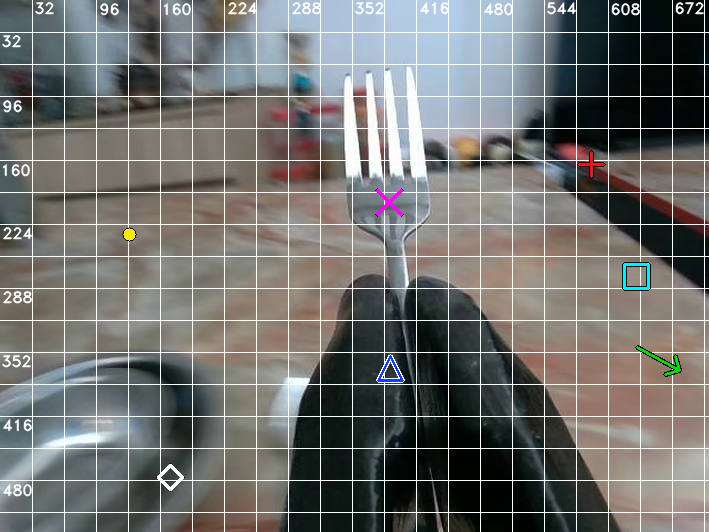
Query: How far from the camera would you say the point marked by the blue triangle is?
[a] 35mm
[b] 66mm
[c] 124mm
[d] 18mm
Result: [b] 66mm
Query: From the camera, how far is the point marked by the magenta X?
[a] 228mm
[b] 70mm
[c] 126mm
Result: [c] 126mm
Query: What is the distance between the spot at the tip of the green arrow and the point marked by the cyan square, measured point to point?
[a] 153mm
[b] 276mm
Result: [a] 153mm
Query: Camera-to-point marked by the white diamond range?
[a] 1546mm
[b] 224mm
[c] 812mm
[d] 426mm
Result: [b] 224mm
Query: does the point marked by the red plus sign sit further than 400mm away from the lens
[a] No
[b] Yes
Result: [b] Yes
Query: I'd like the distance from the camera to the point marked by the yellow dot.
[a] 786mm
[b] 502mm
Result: [a] 786mm
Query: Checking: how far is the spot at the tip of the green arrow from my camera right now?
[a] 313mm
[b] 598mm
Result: [a] 313mm
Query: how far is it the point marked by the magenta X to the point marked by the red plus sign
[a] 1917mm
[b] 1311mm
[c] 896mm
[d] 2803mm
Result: [c] 896mm
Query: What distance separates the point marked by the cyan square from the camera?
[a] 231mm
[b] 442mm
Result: [b] 442mm
